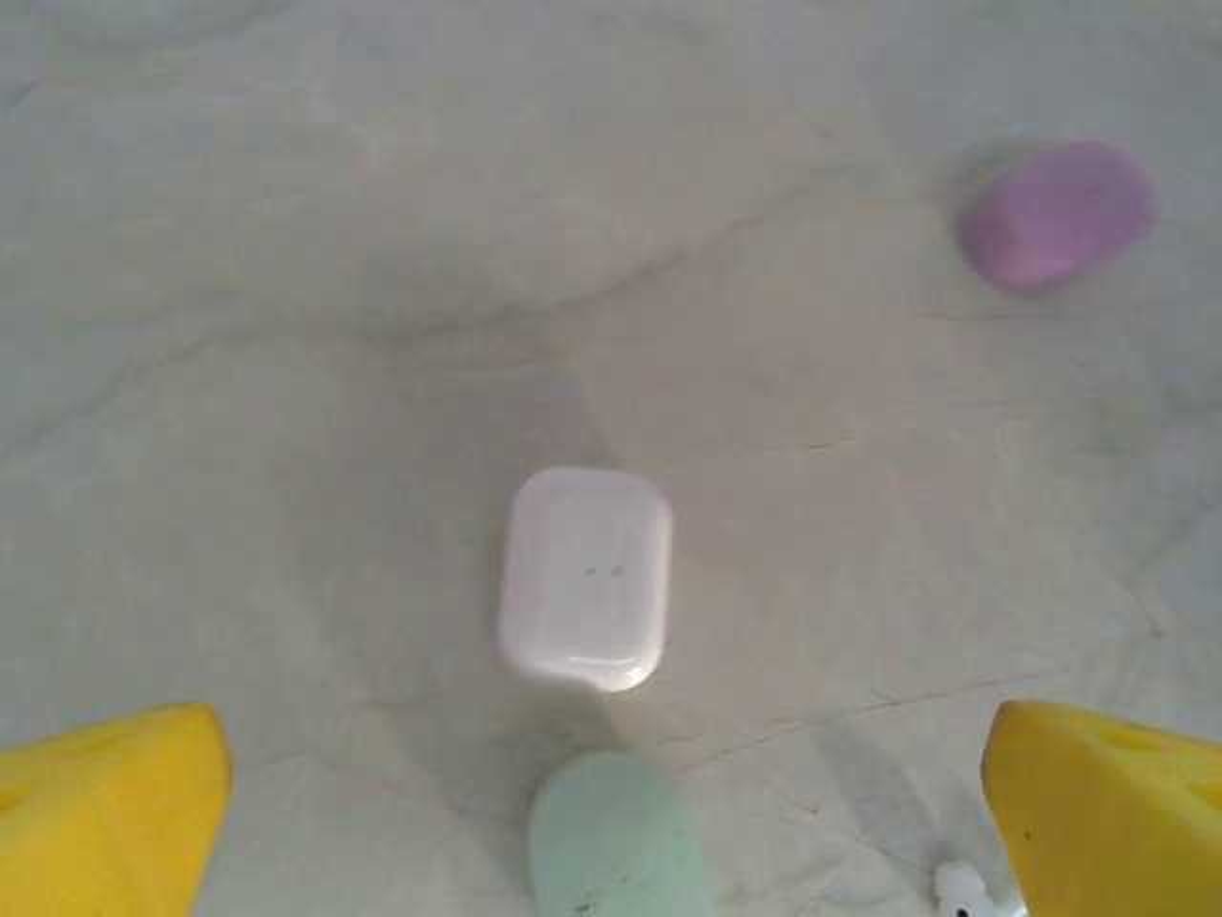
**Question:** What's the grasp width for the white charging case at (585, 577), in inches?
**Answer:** My estimate is 1.7 inches.

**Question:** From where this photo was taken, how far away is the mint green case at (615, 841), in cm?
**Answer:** Somewhere near 18.2 centimeters.

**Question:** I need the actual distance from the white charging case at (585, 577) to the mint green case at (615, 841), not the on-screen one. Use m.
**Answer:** 0.064 meters or so.

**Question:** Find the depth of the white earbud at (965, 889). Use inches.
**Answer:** Roughly 8.2 inches from the viewpoint.

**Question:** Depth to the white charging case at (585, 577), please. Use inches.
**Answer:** It's roughly 7.7 inches from the lens.

